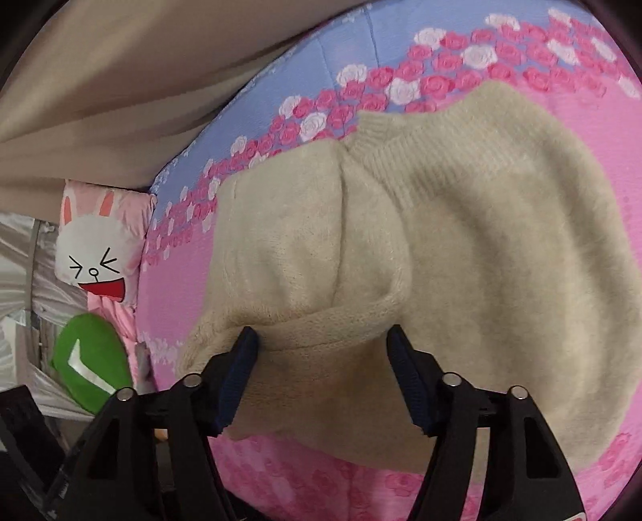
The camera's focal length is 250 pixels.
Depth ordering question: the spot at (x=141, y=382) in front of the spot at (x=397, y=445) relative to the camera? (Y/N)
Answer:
N
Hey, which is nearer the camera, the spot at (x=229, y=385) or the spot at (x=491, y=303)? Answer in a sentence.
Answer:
Between the spot at (x=491, y=303) and the spot at (x=229, y=385), the nearer to the camera turns out to be the spot at (x=229, y=385).
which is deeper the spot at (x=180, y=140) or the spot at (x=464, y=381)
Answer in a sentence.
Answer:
When the spot at (x=180, y=140) and the spot at (x=464, y=381) are compared by camera distance, the farther is the spot at (x=180, y=140).
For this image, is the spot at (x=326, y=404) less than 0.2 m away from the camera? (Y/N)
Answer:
Y
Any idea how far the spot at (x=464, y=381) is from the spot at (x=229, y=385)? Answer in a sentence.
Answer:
The actual distance between the spot at (x=464, y=381) and the spot at (x=229, y=385) is close to 0.083 m.
